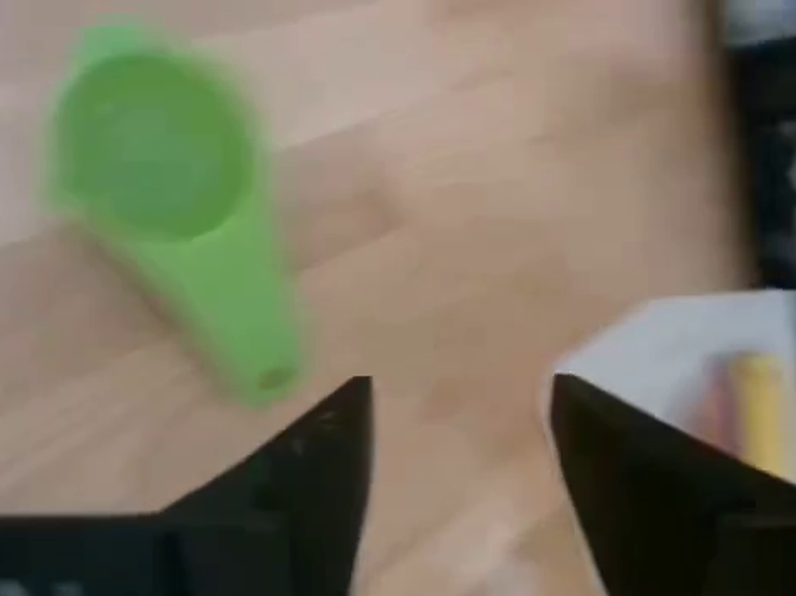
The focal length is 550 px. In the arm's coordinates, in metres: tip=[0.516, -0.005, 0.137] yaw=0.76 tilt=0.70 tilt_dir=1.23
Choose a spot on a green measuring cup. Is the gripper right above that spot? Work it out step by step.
Green measuring cup: at (172, 192)
Spot straight below the gripper: (250, 345)
Error right in the image ≈ -0.028 m
Error up in the image ≈ 0.054 m
Image right, in the arm's axes = (cos(yaw), sin(yaw)) = (cos(0.76), sin(0.76)) = (0.725, 0.689)
Image up, in the arm's axes = (-sin(yaw), cos(yaw)) = (-0.689, 0.725)
Move = error right * image right + error up * image up = -0.028 * (0.725, 0.689) + 0.054 * (-0.689, 0.725) = (-0.058, 0.020) m
Target = tip + move = (0.516, -0.005) + (-0.058, 0.020) = (0.458, 0.015) m
Distance to move = sqrt((-0.058)^2 + 0.020^2) = 0.061 m
Lined up (within 0.02 m)? 0.061 >= 0.02, so no
